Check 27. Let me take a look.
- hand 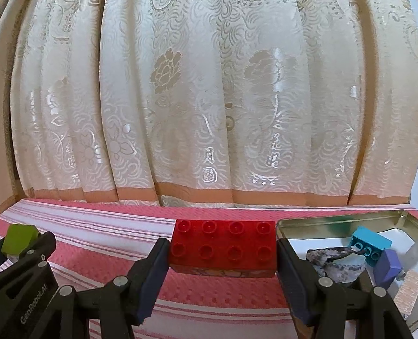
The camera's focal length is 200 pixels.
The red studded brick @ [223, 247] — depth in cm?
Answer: 10.2
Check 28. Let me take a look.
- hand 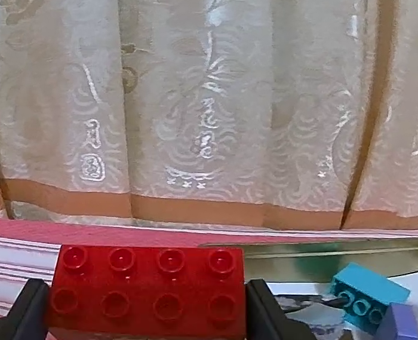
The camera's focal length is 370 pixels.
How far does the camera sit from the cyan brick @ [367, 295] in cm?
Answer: 26.1
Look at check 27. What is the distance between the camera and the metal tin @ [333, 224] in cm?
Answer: 24.9
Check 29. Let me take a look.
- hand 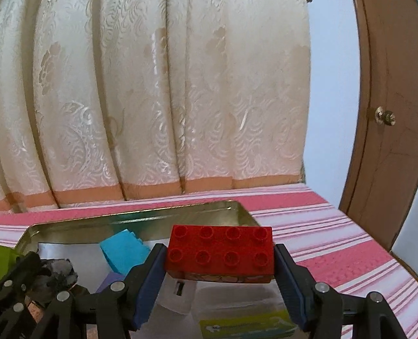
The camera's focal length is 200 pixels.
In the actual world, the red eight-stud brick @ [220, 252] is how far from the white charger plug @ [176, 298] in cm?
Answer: 4.2
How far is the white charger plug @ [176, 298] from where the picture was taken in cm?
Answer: 10.2
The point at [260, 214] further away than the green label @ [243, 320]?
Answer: Yes
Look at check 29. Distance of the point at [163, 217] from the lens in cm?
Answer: 23.3
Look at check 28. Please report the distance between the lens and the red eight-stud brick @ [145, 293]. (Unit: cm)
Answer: 10.3
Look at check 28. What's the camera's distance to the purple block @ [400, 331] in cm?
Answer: 20.2
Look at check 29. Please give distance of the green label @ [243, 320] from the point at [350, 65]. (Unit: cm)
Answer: 62.3
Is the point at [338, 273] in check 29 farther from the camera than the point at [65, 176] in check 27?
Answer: No
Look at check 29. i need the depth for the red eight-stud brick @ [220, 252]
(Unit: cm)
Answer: 10.1
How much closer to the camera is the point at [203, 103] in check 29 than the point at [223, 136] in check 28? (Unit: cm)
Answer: 9.8
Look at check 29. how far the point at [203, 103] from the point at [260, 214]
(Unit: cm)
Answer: 19.7
